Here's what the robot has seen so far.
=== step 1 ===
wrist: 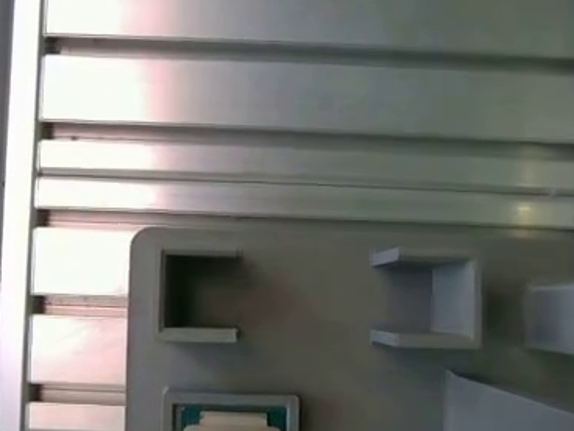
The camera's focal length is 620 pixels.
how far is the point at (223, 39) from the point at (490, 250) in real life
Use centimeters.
15.5 cm.

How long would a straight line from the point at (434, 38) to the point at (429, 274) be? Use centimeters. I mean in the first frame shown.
11.0 cm.

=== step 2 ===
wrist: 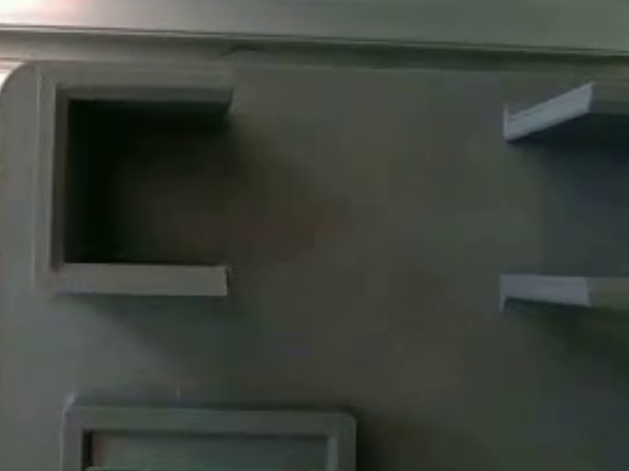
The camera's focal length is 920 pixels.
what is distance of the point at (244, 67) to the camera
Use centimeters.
19.6 cm.

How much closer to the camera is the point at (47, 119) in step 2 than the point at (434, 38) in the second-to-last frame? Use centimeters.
15.5 cm.

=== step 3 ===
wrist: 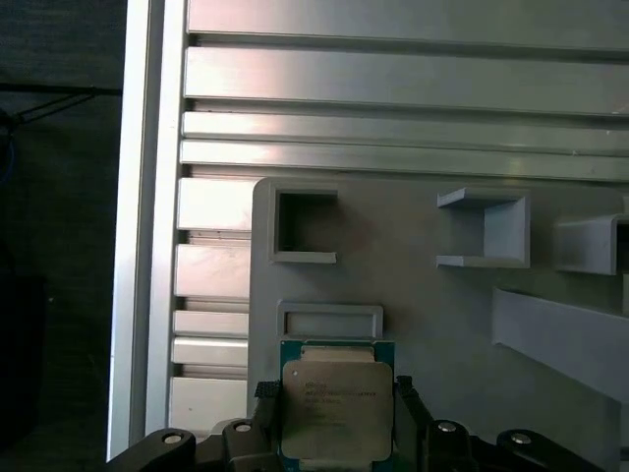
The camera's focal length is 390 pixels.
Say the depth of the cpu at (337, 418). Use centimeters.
14.8 cm.

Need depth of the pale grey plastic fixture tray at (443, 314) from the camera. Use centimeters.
22.6 cm.

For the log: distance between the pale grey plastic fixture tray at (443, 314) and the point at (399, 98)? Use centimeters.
13.0 cm.

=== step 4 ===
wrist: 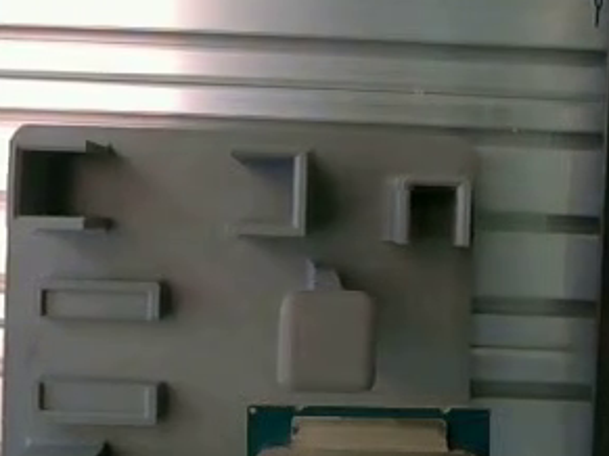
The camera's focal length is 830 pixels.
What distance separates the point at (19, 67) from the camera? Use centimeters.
39.7 cm.

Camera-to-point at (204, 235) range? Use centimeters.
39.0 cm.

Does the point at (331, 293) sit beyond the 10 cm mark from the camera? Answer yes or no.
Yes.

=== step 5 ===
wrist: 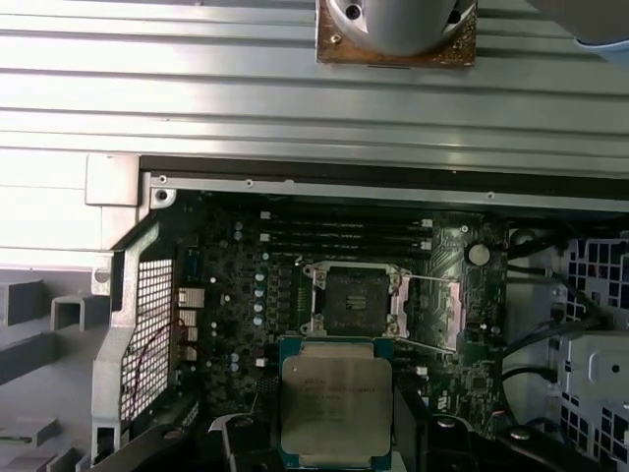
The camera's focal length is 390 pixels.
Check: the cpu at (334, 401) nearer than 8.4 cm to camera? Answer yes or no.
No.

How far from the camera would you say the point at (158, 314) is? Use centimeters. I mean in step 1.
22.9 cm.

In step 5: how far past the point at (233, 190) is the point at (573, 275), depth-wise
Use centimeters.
14.4 cm.

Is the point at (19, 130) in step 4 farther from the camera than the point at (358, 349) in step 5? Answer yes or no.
Yes.

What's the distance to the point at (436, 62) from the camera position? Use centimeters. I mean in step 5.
38.5 cm.

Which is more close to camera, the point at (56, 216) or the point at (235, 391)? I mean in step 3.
The point at (235, 391).

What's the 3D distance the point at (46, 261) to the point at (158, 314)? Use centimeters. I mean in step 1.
7.7 cm.

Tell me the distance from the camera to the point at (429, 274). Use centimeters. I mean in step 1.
28.3 cm.

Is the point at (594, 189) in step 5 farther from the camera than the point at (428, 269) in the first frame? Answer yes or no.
No.

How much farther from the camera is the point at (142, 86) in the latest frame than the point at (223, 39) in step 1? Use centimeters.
10.2 cm.

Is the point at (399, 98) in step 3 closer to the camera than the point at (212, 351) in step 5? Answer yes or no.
Yes.

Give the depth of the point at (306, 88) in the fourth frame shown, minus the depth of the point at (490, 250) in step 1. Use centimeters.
10.5 cm.

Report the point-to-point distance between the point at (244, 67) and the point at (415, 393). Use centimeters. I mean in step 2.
7.8 cm.

